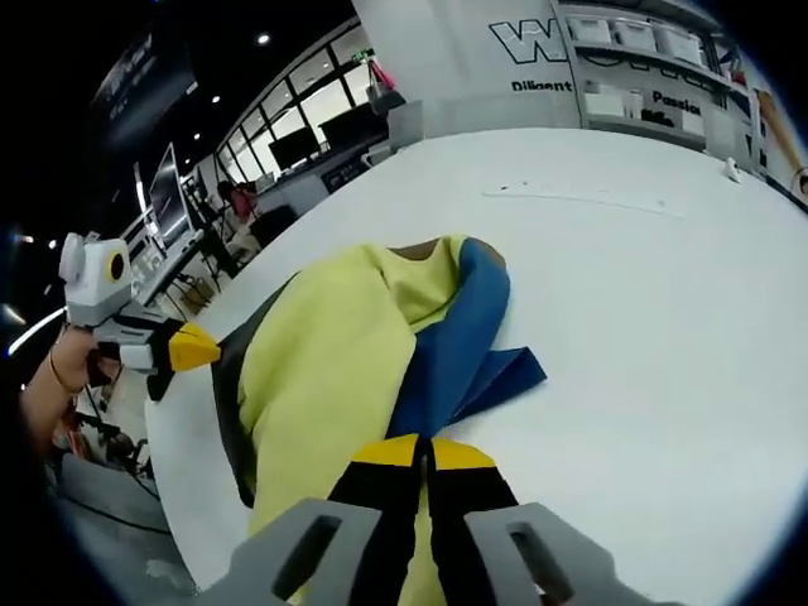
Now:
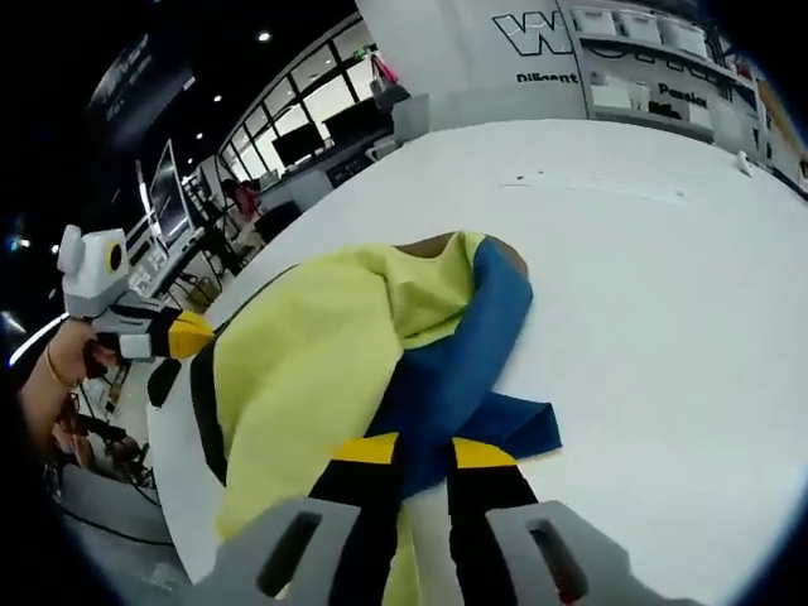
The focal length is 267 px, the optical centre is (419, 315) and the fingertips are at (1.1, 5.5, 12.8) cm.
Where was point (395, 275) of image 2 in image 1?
[390, 275]
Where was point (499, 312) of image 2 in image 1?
[479, 306]
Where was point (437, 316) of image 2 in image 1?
[423, 310]
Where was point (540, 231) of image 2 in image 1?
[522, 237]
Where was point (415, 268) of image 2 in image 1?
[407, 269]
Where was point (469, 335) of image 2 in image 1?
[451, 326]
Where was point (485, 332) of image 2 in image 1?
[466, 325]
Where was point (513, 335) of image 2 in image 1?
[493, 328]
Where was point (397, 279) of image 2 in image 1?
[391, 278]
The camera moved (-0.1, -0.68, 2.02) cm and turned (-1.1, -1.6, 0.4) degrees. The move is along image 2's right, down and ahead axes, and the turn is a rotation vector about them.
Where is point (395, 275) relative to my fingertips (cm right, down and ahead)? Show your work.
Same point in image 1: (390, 275)
Lens distortion: small
With the camera's turn undone = (390, 275) rotated by (1.1, 1.6, -0.4) degrees = (397, 270)
Disparity in y = 270 - 275 = -5 px, too small to triangulate
Estimated depth ≈ 16.6 cm
Right of the camera = (x - centre x) × depth / focal length = (395 - 419) × 16.6 / 267 = -1.5 cm
Down from the camera = (y - centre y) × depth / focal length = (275 - 315) × 16.6 / 267 = -2.5 cm
Offset = (right, down, depth) - fingertips = (-1.5, -2.5, 16.6) - (1.1, 5.5, 12.8) = (-2.6, -8.0, 3.8) cm
Between the fingers? no
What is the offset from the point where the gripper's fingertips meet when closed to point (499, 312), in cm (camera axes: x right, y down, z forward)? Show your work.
Same point in image 1: (479, 306)
Lens distortion: too large to triangulate
Estimated depth ≈ 13.9 cm
Right of the camera = (x - centre x) × depth / focal length = (499 - 419) × 13.9 / 267 = 4.2 cm
Down from the camera = (y - centre y) × depth / focal length = (312 - 315) × 13.9 / 267 = -0.2 cm
Offset = (right, down, depth) - fingertips = (4.2, -0.2, 13.9) - (1.1, 5.5, 12.8) = (3.1, -5.7, 1.1) cm
Between the fingers? no
